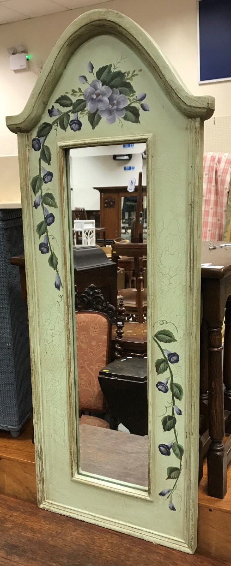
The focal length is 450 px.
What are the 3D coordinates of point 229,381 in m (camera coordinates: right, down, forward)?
(0.44, 0.37, 1.71)

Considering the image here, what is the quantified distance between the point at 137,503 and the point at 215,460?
0.25 metres

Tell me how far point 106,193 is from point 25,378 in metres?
0.87

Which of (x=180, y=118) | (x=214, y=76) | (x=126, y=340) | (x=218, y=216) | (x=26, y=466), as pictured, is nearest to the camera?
(x=180, y=118)

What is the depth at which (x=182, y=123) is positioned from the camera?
1.04 metres

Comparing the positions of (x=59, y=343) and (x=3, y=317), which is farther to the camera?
(x=3, y=317)

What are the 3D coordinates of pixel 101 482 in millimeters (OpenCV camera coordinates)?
(-41, 585, 1319)

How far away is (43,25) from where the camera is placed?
178 inches

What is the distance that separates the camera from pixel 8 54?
4742 mm

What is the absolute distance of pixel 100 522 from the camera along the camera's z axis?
1.33m

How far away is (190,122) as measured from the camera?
104 cm

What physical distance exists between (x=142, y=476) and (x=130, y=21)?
3.84 ft

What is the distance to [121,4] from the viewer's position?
13.5 ft

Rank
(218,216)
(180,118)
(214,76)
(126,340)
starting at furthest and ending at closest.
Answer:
(214,76)
(218,216)
(126,340)
(180,118)

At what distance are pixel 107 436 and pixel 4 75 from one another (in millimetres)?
4525

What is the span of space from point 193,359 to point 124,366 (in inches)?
9.5

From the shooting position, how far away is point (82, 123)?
45.6 inches

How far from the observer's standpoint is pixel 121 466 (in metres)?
1.32

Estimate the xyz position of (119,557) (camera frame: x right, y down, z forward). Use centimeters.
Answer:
(1, 74, 122)

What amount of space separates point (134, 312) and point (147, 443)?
1.20 ft

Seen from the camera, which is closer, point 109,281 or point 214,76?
point 109,281

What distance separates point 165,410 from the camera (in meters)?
1.19

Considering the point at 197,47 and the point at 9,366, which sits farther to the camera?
the point at 197,47
